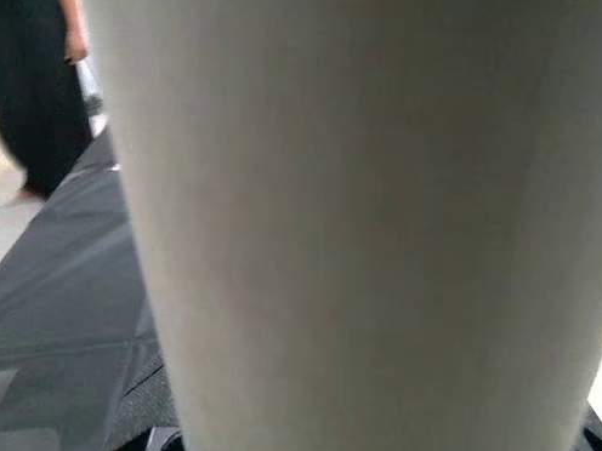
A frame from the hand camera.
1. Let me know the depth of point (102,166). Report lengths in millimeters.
Approximately 711 mm.
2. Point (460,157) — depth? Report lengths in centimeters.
Approximately 4 cm.
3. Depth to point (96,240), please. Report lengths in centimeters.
Approximately 50 cm.
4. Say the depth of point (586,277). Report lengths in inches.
Approximately 2 in.
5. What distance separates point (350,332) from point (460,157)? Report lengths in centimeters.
Approximately 2 cm.
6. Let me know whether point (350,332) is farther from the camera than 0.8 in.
Yes.
